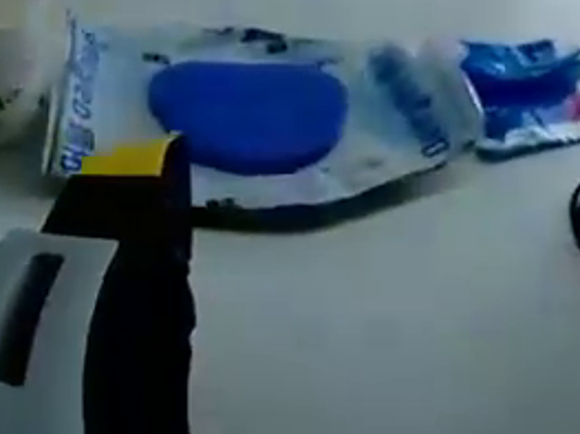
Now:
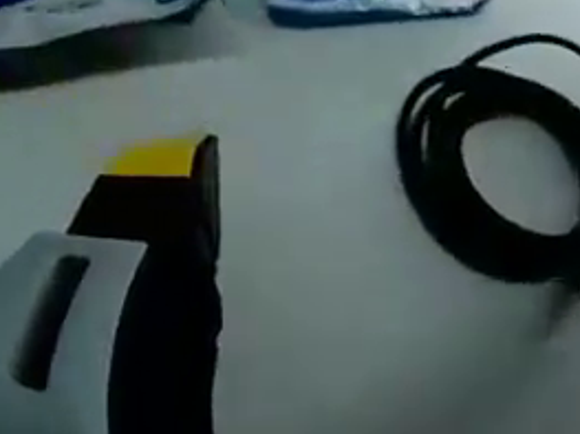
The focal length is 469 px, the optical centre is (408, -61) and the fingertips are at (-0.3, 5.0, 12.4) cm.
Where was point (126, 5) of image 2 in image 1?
[405, 161]
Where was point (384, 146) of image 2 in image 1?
[566, 233]
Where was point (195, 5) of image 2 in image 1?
[449, 156]
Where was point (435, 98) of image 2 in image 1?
out of view
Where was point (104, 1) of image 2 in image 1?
[387, 159]
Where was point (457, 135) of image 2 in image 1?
out of view
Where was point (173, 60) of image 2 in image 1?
[429, 194]
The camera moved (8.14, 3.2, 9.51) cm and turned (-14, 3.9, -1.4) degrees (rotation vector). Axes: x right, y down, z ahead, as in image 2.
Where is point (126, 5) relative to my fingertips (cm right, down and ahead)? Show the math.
Same point in image 1: (405, 161)
Lens distortion: too large to triangulate
Depth by eye: about 14.8 cm
Right of the camera: about -10.4 cm
Down from the camera: about 2.4 cm
From the fingertips = (right, down, depth) - fingertips = (-10.4, 2.4, 14.8) - (-0.3, 5.0, 12.4) = (-10.1, -2.6, 2.4) cm
Is that point where the fingertips would close? no
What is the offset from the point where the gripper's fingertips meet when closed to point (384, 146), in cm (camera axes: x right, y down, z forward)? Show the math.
Same point in image 1: (566, 233)
Lens distortion: too large to triangulate
Depth by eye: about 17.0 cm
Right of the camera: about -0.9 cm
Down from the camera: about 8.1 cm
From the fingertips = (right, down, depth) - fingertips = (-0.9, 8.1, 17.0) - (-0.3, 5.0, 12.4) = (-0.6, 3.1, 4.6) cm
Is that point where the fingertips would close? no
